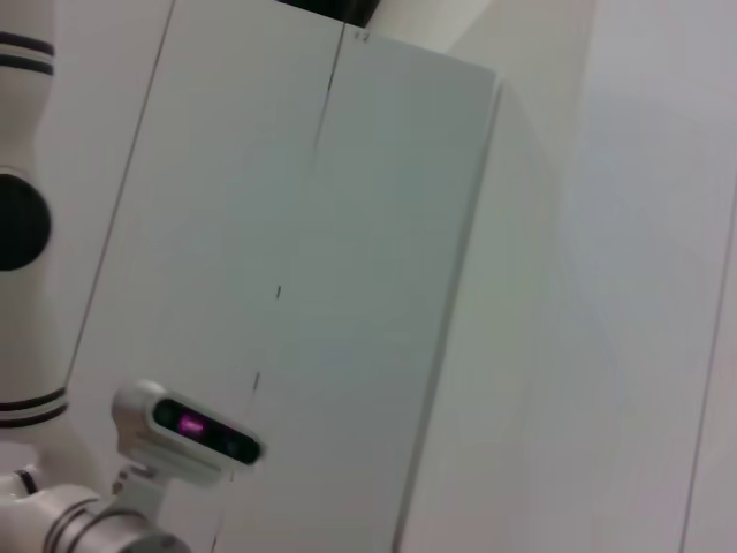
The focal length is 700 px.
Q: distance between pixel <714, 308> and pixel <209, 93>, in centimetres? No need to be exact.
108 cm
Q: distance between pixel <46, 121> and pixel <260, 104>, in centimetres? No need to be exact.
42 cm
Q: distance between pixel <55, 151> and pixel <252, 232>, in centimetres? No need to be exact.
41 cm
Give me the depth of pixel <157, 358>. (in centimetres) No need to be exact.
141 cm
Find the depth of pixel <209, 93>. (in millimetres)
1455 mm
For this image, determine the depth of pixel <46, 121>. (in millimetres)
1402 mm
